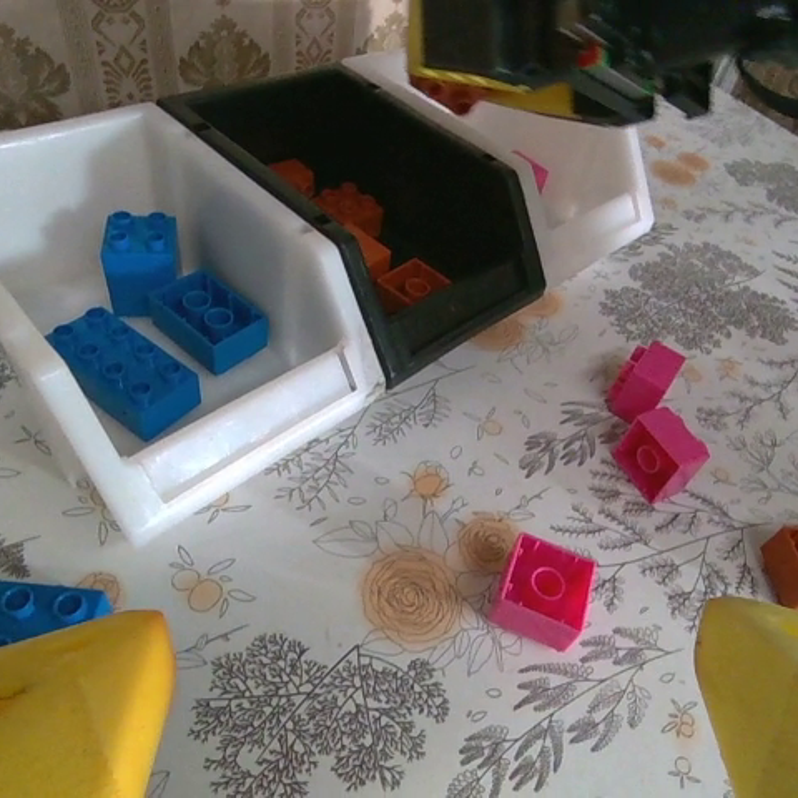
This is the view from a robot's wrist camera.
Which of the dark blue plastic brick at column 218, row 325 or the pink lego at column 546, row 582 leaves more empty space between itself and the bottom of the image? the dark blue plastic brick
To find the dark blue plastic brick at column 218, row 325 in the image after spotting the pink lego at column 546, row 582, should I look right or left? left
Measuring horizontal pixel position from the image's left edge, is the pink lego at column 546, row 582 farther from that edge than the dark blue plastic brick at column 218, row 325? yes
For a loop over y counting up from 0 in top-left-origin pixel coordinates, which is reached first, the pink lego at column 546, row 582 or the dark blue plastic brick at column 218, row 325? the dark blue plastic brick
